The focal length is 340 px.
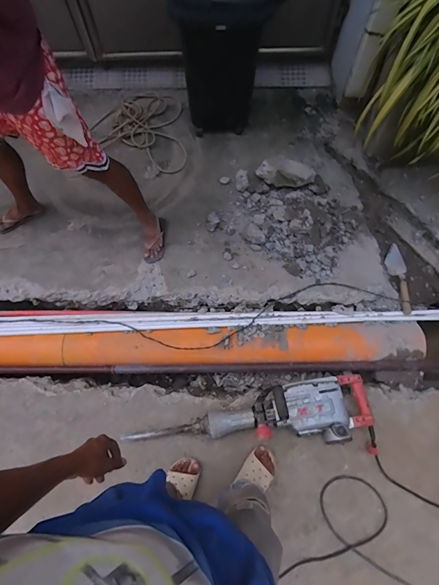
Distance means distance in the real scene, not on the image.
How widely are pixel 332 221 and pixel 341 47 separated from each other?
0.889 metres

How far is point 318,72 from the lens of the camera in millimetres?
1775

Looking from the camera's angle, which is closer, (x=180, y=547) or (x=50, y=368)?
(x=180, y=547)

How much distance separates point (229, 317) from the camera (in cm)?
148.7

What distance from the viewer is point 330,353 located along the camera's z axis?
54.30 inches

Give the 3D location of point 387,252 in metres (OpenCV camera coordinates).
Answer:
(0.789, -0.188, 1.588)

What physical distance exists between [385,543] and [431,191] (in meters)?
1.449

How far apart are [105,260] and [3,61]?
792 mm

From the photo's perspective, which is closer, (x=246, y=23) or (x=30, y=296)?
(x=246, y=23)

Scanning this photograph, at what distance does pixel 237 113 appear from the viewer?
5.372 feet

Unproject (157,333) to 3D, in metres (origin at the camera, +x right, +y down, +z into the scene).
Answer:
(-0.266, 0.174, 1.454)

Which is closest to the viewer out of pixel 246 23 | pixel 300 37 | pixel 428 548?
pixel 428 548

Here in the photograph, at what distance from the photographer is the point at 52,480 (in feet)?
1.702

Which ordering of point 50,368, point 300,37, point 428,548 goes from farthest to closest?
point 300,37 → point 50,368 → point 428,548

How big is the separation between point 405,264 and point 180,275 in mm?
1045

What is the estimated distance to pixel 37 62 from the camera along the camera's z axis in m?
0.876

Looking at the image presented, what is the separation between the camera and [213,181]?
1.648 meters

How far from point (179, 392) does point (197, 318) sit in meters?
0.326

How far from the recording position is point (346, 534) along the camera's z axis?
112.2cm

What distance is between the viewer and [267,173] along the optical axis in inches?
61.28

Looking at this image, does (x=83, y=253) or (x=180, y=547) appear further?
(x=83, y=253)

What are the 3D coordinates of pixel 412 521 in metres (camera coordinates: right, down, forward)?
(0.639, 0.759, 1.122)

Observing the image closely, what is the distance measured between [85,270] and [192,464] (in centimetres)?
91.6
